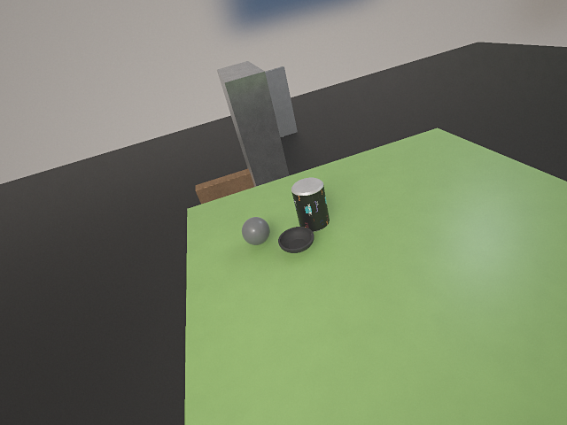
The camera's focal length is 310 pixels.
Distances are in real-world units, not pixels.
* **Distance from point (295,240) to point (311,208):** 8.6 centimetres
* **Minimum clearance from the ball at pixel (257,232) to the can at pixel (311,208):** 7.2 centimetres
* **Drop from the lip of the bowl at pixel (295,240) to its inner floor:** 2.0 centimetres
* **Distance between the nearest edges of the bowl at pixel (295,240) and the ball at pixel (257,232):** 2.7 centimetres
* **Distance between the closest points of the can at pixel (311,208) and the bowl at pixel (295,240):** 0.7 centimetres
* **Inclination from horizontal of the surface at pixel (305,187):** 0 deg
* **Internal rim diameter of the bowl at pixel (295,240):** 7.3 centimetres
